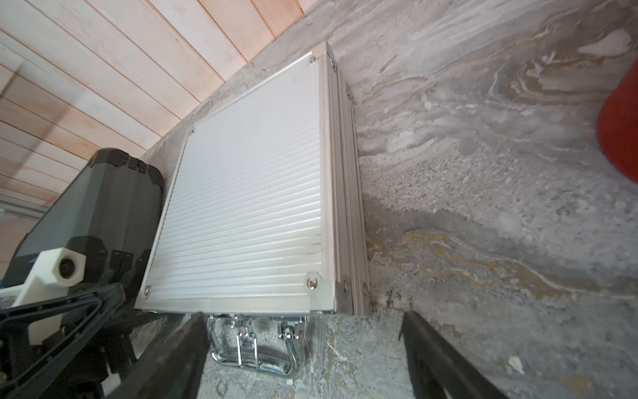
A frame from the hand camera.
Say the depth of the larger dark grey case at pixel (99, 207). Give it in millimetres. The larger dark grey case at pixel (99, 207) sits about 288 mm away.
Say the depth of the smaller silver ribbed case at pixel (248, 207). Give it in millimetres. The smaller silver ribbed case at pixel (248, 207) sits about 180 mm away.
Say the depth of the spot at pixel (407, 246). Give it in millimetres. The spot at pixel (407, 246) sits about 170 mm away.
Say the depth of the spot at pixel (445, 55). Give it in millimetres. The spot at pixel (445, 55) sits about 214 mm away.
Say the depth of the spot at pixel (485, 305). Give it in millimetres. The spot at pixel (485, 305) sits about 139 mm away.
